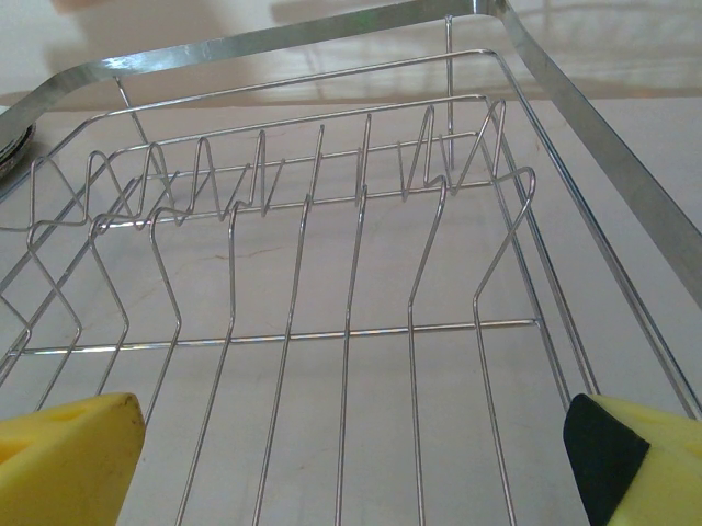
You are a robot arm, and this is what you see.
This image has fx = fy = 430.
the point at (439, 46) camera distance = 0.39 metres.
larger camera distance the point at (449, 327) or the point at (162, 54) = The point at (162, 54).
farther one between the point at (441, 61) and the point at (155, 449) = The point at (441, 61).
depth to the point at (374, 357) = 0.22 metres.
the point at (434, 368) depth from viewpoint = 0.21 metres.
